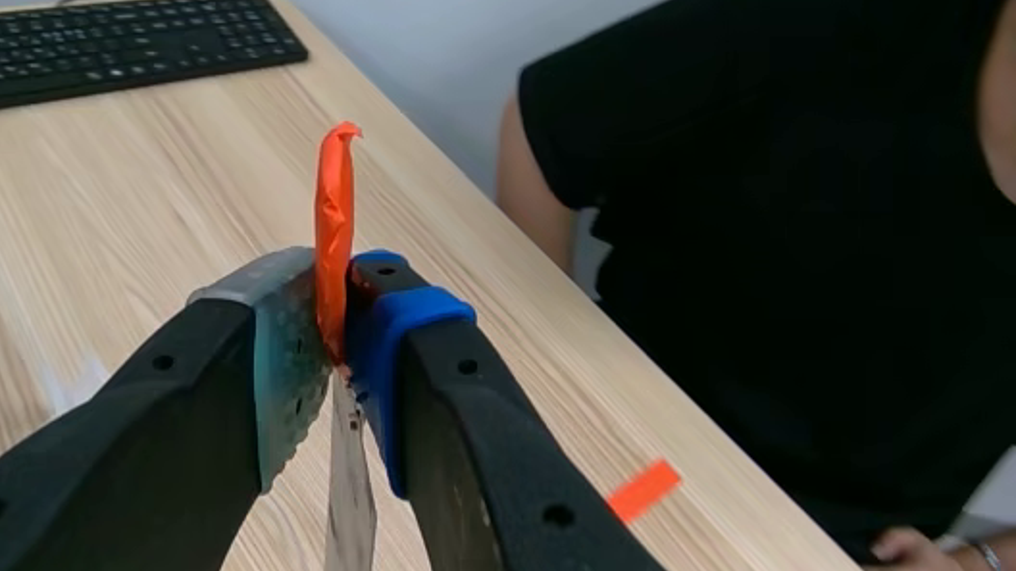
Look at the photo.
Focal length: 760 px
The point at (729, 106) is 0.16m above the table.
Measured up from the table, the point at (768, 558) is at 0.00m.
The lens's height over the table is 0.41m.
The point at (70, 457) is 0.34m above the table.
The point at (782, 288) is 0.06m above the table.
